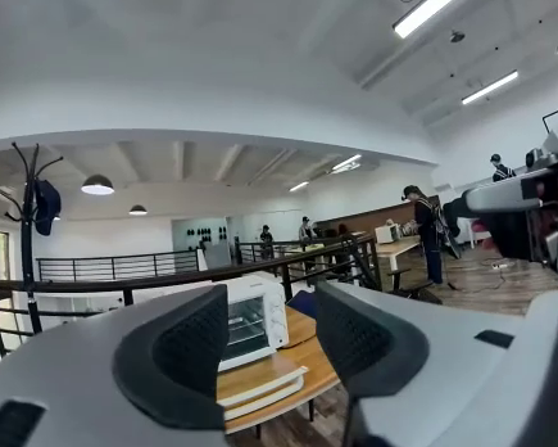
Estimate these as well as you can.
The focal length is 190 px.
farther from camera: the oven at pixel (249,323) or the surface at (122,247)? surface at (122,247)
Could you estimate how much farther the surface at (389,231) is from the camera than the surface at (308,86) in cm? 65
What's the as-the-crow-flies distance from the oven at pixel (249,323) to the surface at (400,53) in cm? 348
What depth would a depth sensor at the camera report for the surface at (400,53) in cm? 182
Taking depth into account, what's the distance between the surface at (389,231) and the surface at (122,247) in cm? 685
